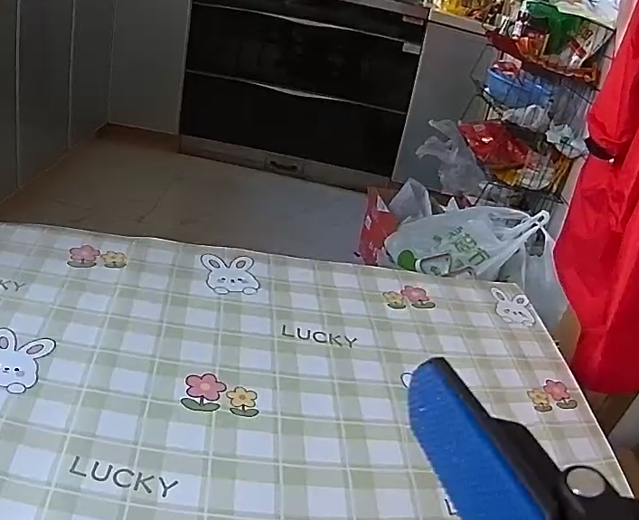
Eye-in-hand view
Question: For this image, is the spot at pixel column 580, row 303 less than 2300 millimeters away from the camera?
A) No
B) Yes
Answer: B) Yes

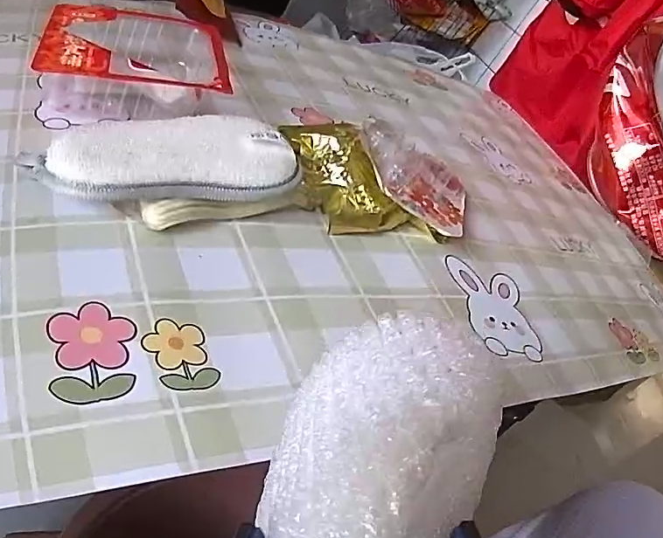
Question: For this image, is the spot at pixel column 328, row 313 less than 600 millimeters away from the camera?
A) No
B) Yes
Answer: B) Yes

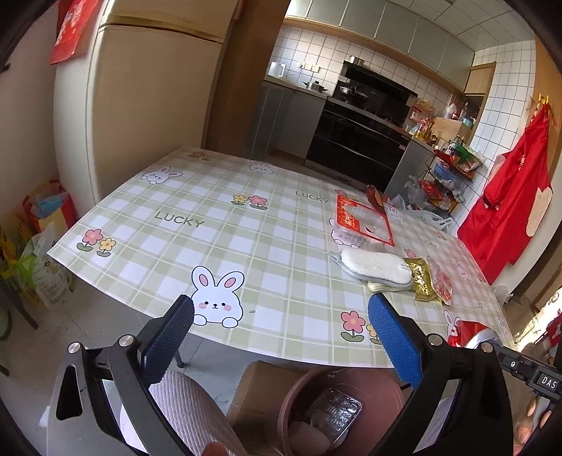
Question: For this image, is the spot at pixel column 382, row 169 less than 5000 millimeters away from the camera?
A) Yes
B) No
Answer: A) Yes

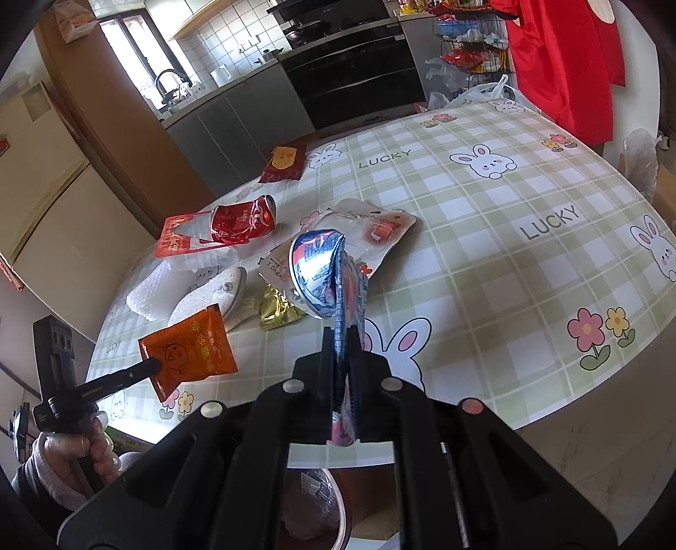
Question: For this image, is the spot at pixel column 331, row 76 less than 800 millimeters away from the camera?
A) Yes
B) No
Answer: B) No

